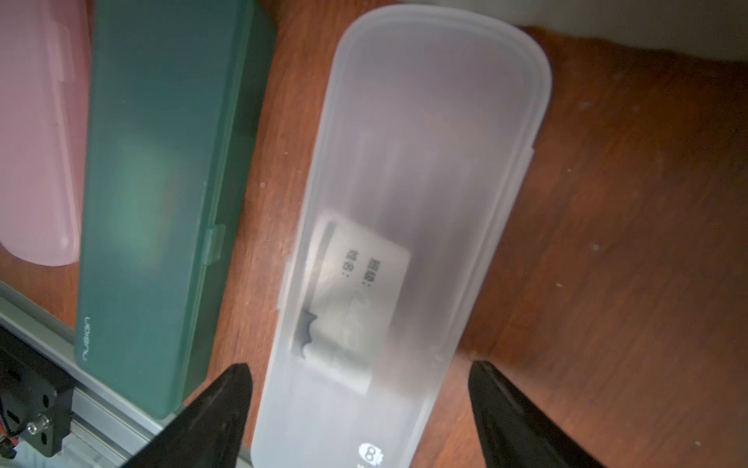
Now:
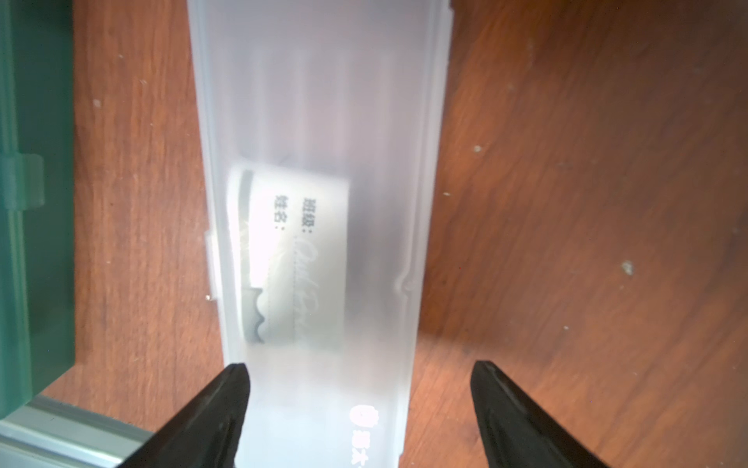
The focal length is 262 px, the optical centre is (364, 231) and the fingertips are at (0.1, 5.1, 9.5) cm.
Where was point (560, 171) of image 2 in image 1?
[692, 276]
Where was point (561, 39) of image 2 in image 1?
[695, 157]
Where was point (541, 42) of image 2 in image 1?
[673, 156]
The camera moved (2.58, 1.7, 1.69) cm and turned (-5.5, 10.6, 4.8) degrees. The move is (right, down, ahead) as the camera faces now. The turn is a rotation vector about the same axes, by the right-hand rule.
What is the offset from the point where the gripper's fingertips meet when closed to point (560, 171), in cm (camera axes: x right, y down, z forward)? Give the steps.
Same point in image 1: (692, 276)
Lens distortion: small, but non-square pixels can throw off triangulation
Depth ≈ 9.7 cm
Right of the camera = (x - centre x) · depth / focal length = (560 - 364) · 9.7 / 262 = 7.3 cm
Down from the camera = (y - centre y) · depth / focal length = (171 - 231) · 9.7 / 262 = -2.2 cm
Offset = (right, down, depth) - fingertips = (7.3, -2.2, 9.7) - (0.1, 5.1, 9.5) = (7.2, -7.3, 0.2) cm
Between the fingers? no
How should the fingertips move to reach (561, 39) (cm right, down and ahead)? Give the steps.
Same point in image 1: (695, 157)
Lens distortion: small, but non-square pixels can throw off triangulation
Depth ≈ 8.5 cm
Right of the camera ≈ 6.4 cm
Down from the camera ≈ -5.8 cm
Offset = (right, down, depth) - fingertips = (6.4, -5.8, 8.5) - (0.1, 5.1, 9.5) = (6.3, -10.9, -1.0) cm
Between the fingers? no
